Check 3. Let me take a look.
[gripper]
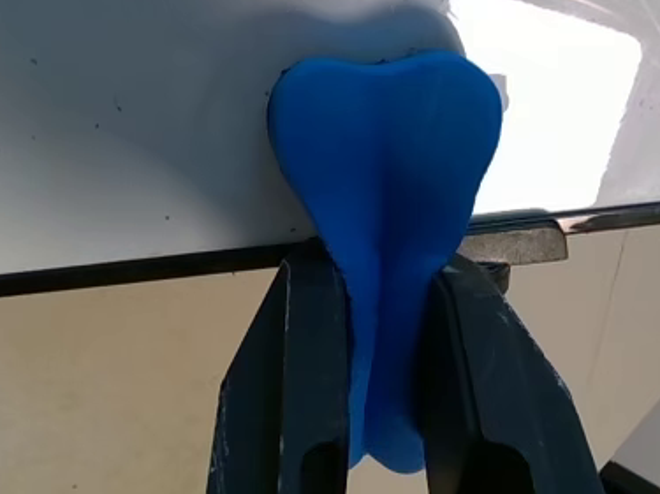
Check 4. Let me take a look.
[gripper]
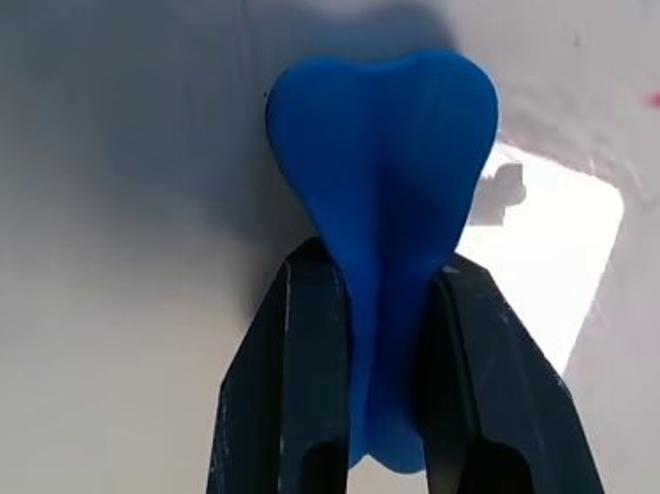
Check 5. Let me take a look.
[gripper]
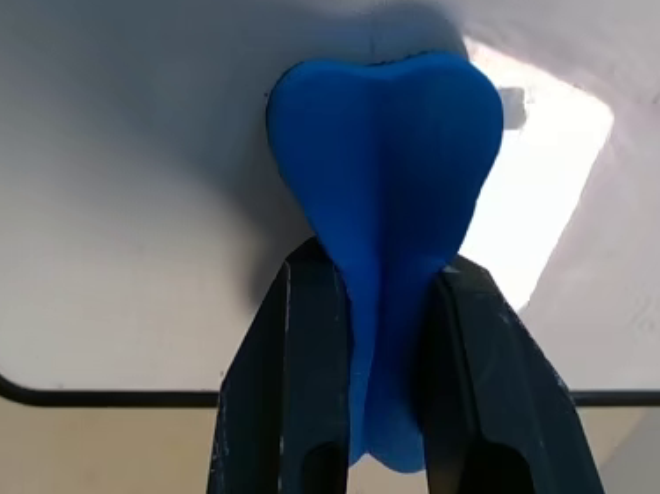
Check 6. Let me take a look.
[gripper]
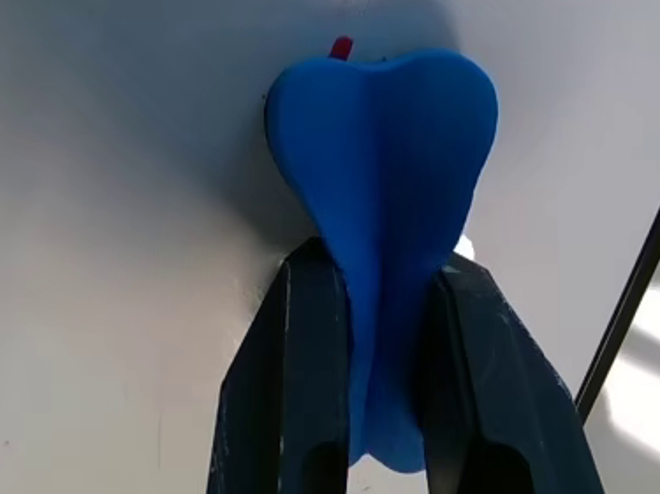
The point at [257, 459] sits 7.8 centimeters from the camera.
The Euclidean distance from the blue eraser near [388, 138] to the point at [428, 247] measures 1.8 centimeters.
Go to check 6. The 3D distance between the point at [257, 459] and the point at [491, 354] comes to 3.4 centimeters.
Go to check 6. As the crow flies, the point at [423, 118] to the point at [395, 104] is 0.5 centimeters.
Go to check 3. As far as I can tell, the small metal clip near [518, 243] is 13.3 centimeters from the camera.
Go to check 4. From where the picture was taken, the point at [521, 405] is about 8.5 centimeters away.
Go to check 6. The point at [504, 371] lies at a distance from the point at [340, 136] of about 4.2 centimeters.
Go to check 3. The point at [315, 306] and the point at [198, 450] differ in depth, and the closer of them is the point at [315, 306].
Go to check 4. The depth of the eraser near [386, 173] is 10.6 centimeters.
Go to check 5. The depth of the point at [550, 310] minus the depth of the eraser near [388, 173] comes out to 4.3 centimeters.
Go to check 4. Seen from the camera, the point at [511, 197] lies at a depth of 13.1 centimeters.
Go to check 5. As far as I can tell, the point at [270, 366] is 8.9 centimeters from the camera.
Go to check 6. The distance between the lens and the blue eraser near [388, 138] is 10.6 centimeters.
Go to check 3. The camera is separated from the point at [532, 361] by 9.2 centimeters.
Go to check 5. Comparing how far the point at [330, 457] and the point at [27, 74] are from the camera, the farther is the point at [27, 74].
